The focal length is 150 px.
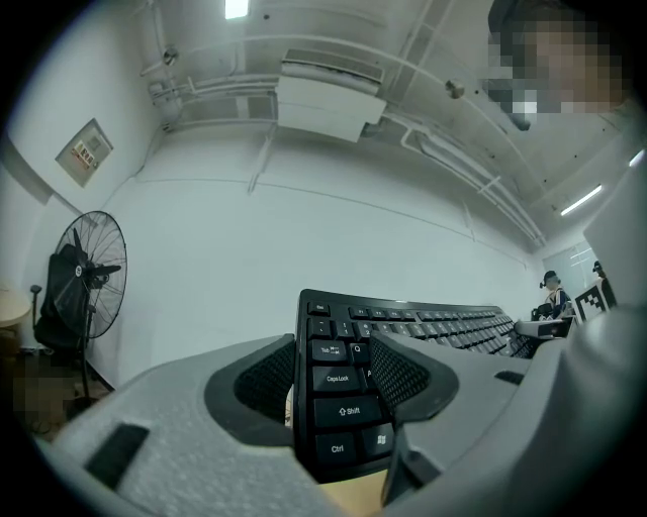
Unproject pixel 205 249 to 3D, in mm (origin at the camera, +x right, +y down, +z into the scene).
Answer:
(-810, -54, 866)

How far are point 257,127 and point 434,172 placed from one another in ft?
7.659

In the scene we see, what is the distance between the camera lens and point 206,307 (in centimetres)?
76.3

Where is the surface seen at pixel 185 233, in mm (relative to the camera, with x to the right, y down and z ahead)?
(-1019, -175, 865)

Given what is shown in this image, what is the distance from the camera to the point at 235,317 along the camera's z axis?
2.574ft

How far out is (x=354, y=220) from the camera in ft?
3.796

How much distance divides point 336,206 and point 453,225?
138.4 cm

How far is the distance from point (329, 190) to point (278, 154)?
0.647 m

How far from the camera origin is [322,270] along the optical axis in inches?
38.56

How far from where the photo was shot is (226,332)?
2.445 ft

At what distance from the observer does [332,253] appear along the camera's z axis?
1029 mm

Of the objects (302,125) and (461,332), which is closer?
(461,332)

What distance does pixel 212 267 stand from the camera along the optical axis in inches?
33.24

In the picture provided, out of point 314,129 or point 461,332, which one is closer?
point 461,332

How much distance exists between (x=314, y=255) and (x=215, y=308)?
70.3 cm

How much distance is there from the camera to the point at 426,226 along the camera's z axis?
4.303ft

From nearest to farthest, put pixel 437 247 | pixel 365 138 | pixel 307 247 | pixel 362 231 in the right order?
1. pixel 307 247
2. pixel 362 231
3. pixel 437 247
4. pixel 365 138
